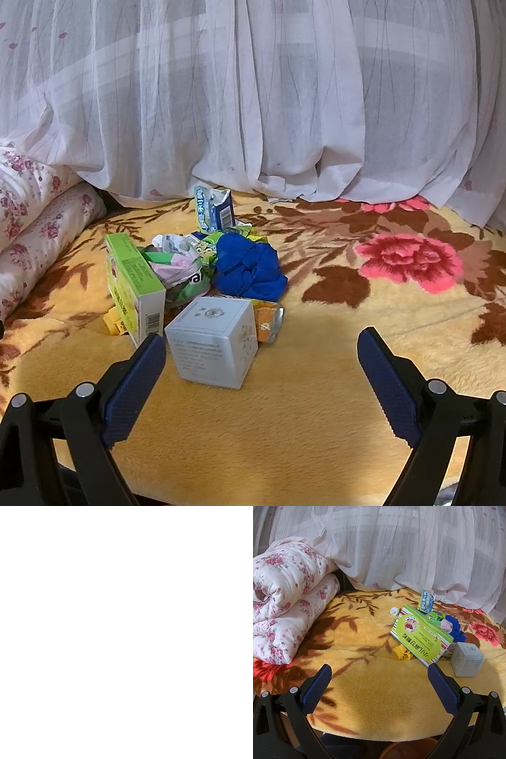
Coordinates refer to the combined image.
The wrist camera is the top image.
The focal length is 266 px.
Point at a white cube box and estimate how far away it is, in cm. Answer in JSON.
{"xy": [212, 347], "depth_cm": 20.4}
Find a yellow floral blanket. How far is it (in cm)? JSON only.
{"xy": [303, 417], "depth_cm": 19.3}
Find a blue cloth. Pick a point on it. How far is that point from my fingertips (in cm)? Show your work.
Where the fingertips would meet: pixel (263, 337), depth ≈ 12.9 cm
Blue cloth: pixel (248, 273), depth ≈ 33.1 cm
Ahead = object depth - fingertip depth = 33.1 - 12.9 = 20.2 cm
Right of the fingertips ≈ -1.7 cm
Down from the fingertips ≈ -2.5 cm
Straight-line distance = √(ahead² + right² + down²) = √(20.2² + (-1.7)² + (-2.5)²) = 20.4 cm
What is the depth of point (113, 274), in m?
0.307
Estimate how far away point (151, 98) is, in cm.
48.5
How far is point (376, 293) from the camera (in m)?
0.348
